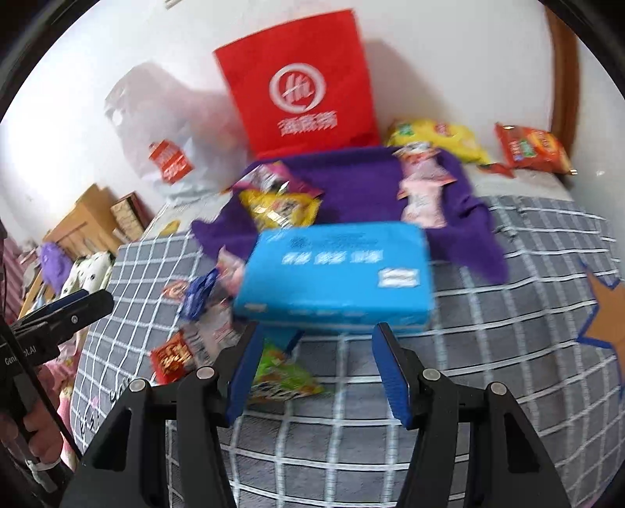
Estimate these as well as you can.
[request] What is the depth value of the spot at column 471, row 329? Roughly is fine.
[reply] Measured from the camera, the spot at column 471, row 329 is 0.18m away.
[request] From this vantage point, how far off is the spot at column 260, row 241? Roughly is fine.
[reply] From the viewpoint of this photo, the spot at column 260, row 241 is 0.23m away.
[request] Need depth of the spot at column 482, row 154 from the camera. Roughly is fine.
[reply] Relative to the camera, the spot at column 482, row 154 sits at a depth of 0.31m.
